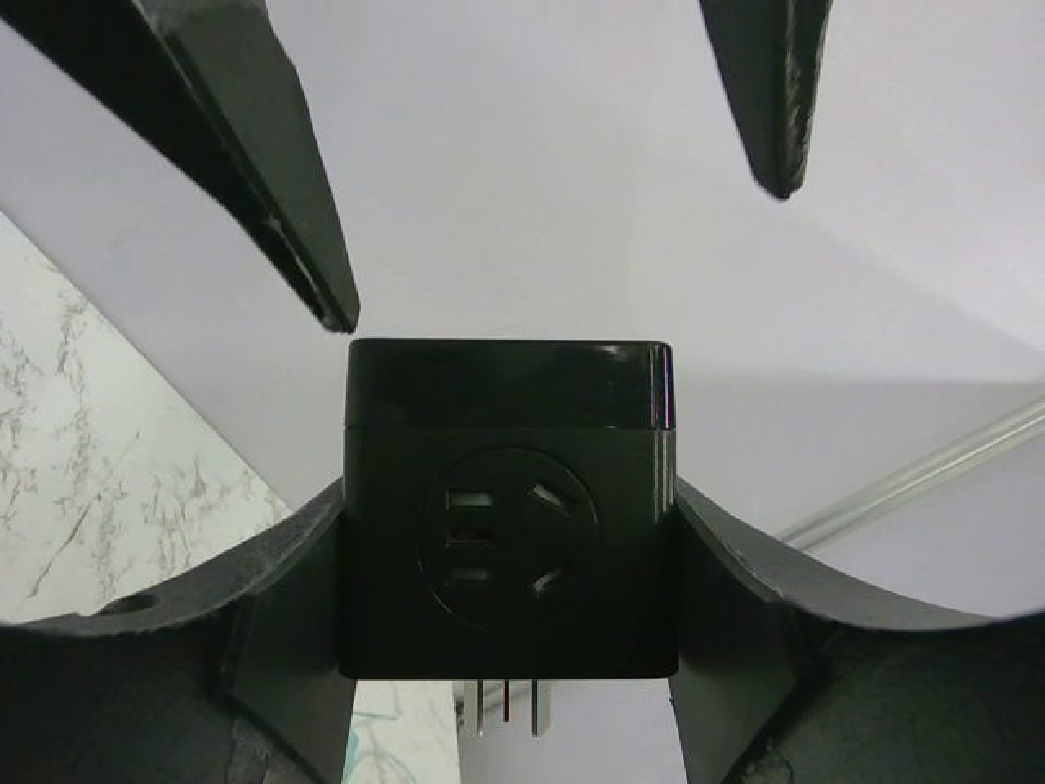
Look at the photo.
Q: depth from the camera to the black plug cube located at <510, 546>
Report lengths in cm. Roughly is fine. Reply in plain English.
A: The distance between the lens and the black plug cube located at <510, 546> is 11 cm.
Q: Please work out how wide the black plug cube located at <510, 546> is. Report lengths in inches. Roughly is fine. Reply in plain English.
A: For the black plug cube located at <510, 546>, the width is 2 in.
